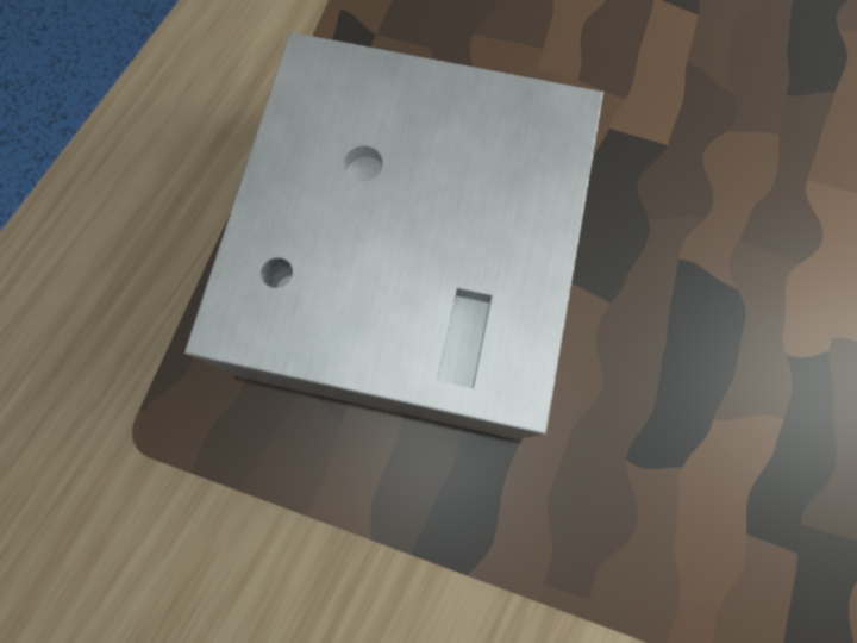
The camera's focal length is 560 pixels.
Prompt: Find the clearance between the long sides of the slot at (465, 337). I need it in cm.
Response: 1.5 centimetres

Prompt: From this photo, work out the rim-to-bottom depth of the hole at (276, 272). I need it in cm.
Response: 2.4 centimetres

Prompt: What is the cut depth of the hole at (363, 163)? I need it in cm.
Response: 0.9 centimetres

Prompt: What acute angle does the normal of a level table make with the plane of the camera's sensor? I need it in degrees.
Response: 76°

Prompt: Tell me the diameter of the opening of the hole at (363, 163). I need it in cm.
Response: 1.7 centimetres

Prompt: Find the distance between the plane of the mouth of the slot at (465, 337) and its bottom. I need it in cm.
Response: 1.2 centimetres

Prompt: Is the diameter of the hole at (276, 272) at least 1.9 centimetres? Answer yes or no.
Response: no

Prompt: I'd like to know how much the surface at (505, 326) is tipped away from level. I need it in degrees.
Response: 0°

